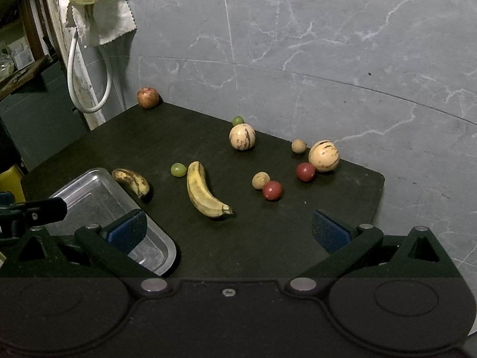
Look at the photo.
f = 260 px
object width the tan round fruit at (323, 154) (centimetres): 4.9
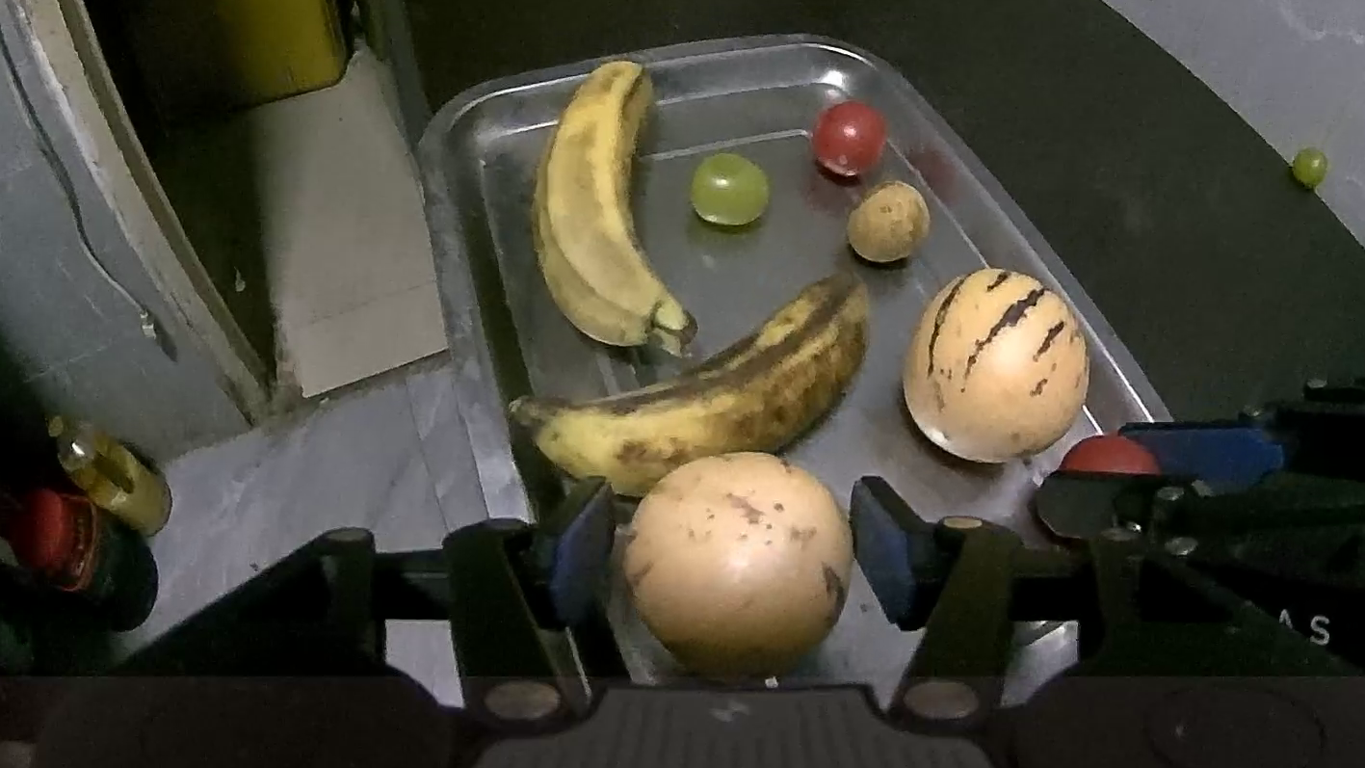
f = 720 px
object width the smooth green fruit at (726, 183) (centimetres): 2.8
